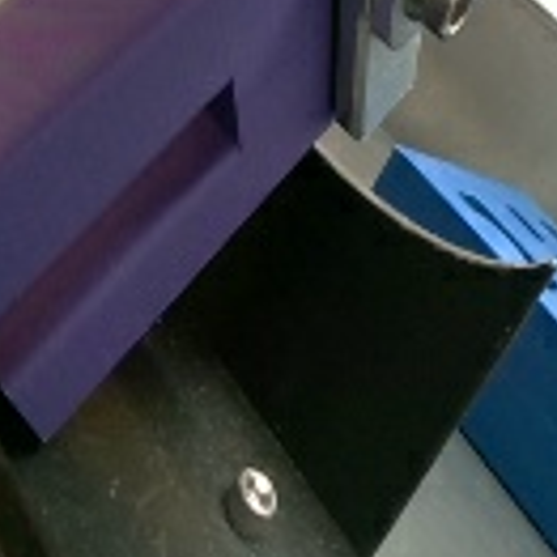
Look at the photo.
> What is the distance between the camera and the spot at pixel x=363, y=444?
Approximately 6.2 inches
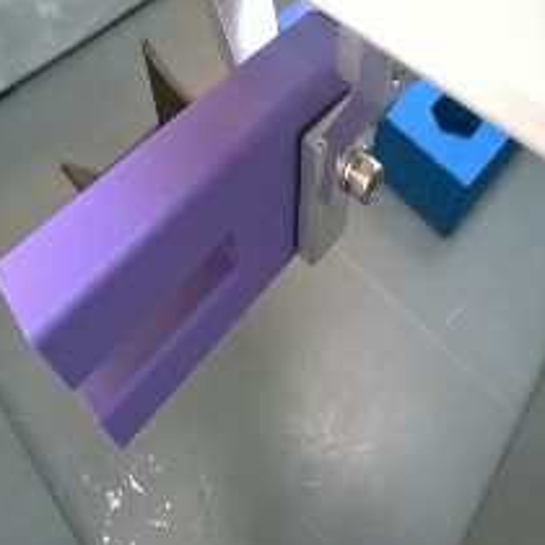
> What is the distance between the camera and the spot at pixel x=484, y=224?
Approximately 14.2 inches
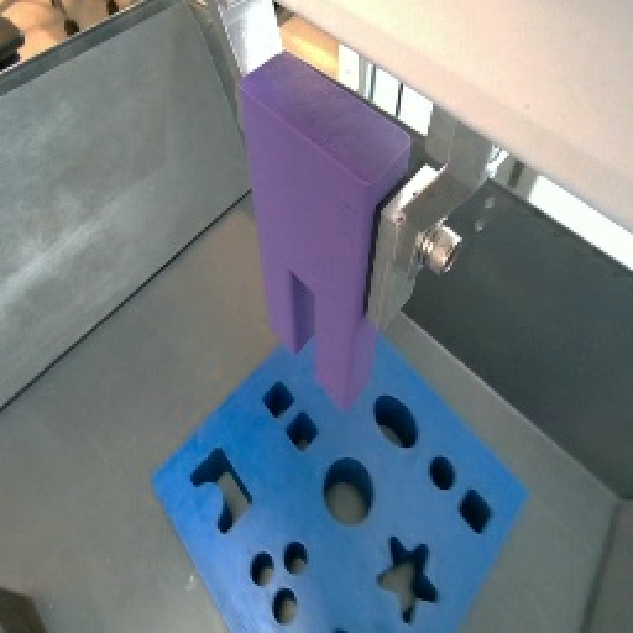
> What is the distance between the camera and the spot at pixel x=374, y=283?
Approximately 5.0 inches
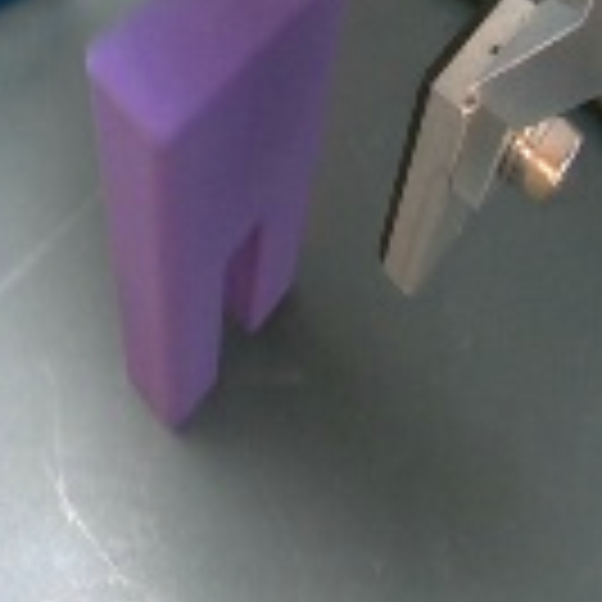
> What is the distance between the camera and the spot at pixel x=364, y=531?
Approximately 7.7 inches
